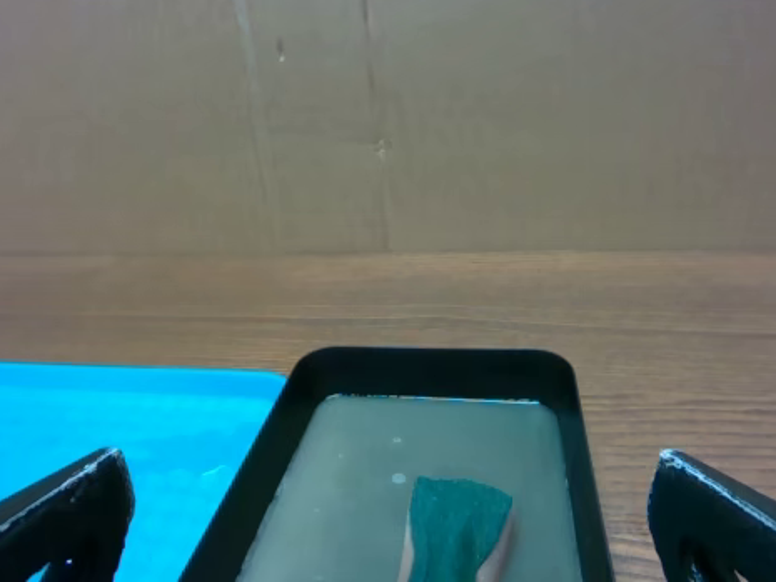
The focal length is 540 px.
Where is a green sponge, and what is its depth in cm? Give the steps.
Location: (461, 509)
Edges: (407, 528), (508, 535)
Span in the image = sqrt((508 - 407)^2 + (535 - 528)^2) = 101 px
True span ≈ 5.4 cm
Depth = focal length * true span / span in the image = 540 * 5.4 / 101 = 28.9 cm
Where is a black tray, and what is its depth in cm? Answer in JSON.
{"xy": [364, 372], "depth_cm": 39.6}
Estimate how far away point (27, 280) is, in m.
0.68
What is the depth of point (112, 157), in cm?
67.1
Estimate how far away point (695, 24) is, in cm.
49.2
